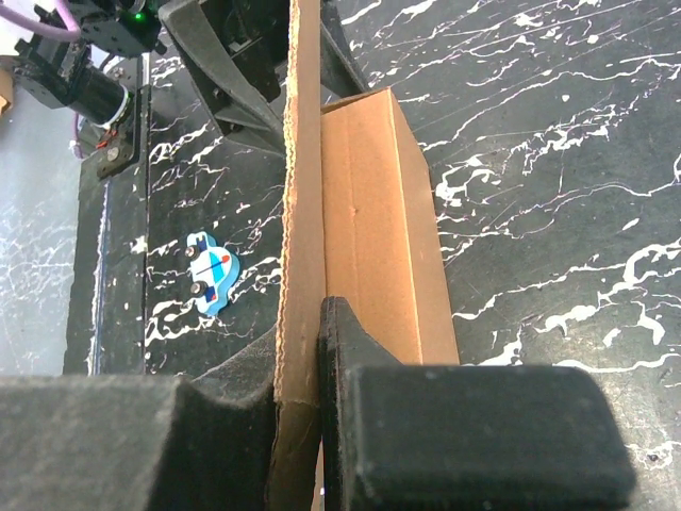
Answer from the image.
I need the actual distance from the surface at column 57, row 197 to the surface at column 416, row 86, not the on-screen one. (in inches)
About 20.3 in

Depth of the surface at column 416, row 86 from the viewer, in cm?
About 35.2 cm

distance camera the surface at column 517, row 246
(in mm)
About 275 mm

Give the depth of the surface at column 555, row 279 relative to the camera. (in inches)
About 10.1 in

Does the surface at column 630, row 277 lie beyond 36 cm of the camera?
No

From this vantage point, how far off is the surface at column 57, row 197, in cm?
About 57.9 cm

